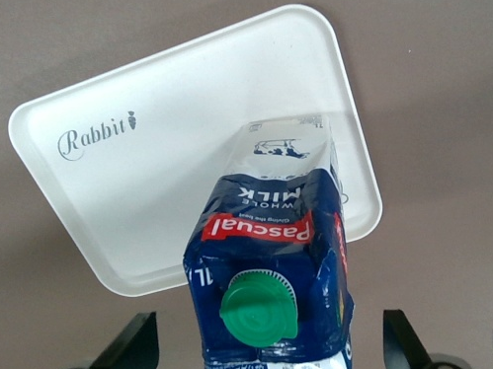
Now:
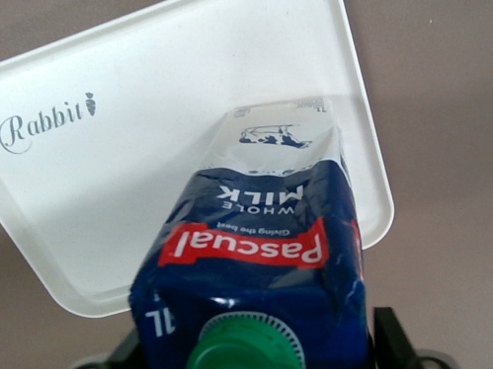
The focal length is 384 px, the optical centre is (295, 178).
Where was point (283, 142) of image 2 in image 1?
[287, 153]
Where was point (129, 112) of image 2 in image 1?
[163, 127]
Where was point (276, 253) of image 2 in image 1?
[279, 233]
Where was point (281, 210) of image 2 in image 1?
[283, 205]
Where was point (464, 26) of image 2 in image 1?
[437, 54]
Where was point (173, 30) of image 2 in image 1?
[199, 61]
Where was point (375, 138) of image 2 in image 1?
[365, 147]
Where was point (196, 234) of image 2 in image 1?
[225, 220]
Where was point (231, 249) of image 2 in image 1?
[249, 230]
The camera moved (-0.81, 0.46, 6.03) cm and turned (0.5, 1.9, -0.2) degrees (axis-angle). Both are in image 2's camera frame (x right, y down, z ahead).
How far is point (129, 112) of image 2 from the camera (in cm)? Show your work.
In image 1: (163, 127)
Lens distortion: small
With the camera's turn undone = (163, 127) rotated by (-0.5, -1.9, 0.2) degrees = (149, 129)
Shift in x = 149 - 129 = 20 px
Pixels from centre = 149 - 295 = -146 px
Depth = (focal length * move right - pixels from centre * move ahead) / shift = (384 * (-0.81) - (-146) * 6.03) / 20 = (-311.04 - (-880.38)) / 20 = 569.34 / 20 = 28.5 cm
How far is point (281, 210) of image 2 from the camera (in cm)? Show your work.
In image 1: (283, 205)
Lens distortion: small
With the camera's turn undone = (283, 205) rotated by (-0.5, -1.9, 0.2) degrees = (270, 208)
Shift in x = 270 - 281 = -11 px
Pixels from centre = 270 - 295 = -25 px
Depth = (focal length * move right - pixels from centre * move ahead) / shift = (384 * (-0.81) - (-25) * 6.03) / (-11) = (-311.04 - (-150.75)) / (-11) = -160.29 / (-11) = 14.6 cm
